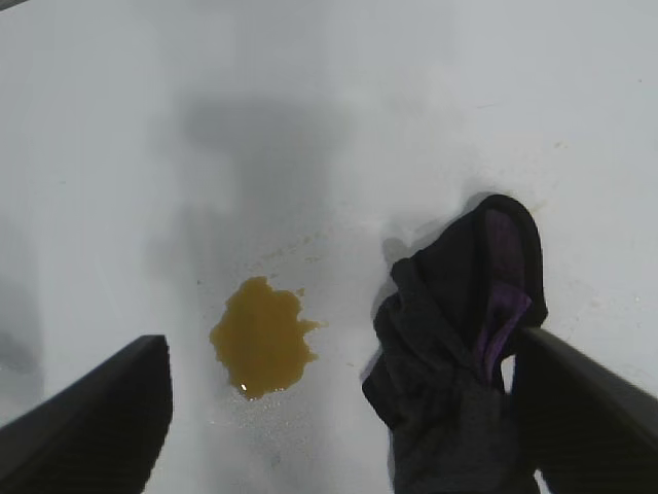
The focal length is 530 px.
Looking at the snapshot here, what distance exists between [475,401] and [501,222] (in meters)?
0.080

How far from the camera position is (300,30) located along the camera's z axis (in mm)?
300

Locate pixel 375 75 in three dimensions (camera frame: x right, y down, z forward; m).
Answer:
(0.023, -0.085, 0.281)

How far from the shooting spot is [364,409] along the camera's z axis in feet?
0.896

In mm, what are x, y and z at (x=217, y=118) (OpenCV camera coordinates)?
(-69, -70, 317)

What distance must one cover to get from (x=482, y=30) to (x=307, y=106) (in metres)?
0.098

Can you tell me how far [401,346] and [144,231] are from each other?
180 mm

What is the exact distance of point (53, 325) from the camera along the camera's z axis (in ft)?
1.169

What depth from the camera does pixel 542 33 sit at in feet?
0.823

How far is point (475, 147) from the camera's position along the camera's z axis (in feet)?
0.849

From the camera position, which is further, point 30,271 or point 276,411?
point 30,271

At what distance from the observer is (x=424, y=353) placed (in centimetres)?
24.1

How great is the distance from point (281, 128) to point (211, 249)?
0.272 ft

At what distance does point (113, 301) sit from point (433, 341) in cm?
21.1

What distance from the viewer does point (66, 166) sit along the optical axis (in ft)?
1.183

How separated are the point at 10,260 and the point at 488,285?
0.327 metres

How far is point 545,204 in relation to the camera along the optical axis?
24.5 centimetres

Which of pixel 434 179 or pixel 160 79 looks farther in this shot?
pixel 160 79

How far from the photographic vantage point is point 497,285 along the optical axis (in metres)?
0.233

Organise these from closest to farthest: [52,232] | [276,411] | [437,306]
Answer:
[437,306] < [276,411] < [52,232]

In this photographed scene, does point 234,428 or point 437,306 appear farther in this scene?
point 234,428

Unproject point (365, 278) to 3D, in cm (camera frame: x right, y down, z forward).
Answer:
(1.7, 2.3, 27.6)

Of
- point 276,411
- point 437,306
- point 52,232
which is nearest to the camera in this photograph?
point 437,306
